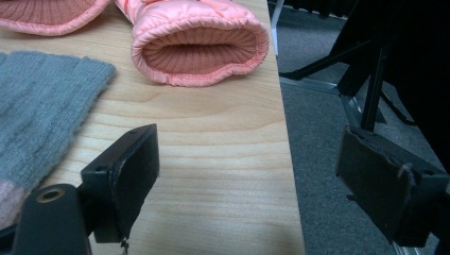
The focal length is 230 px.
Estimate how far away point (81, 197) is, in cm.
6.2
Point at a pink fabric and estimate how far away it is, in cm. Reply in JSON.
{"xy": [50, 18], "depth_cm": 18.3}
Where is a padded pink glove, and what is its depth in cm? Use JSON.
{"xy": [201, 43], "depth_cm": 15.5}
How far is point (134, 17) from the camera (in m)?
0.195
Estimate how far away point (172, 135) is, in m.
0.144
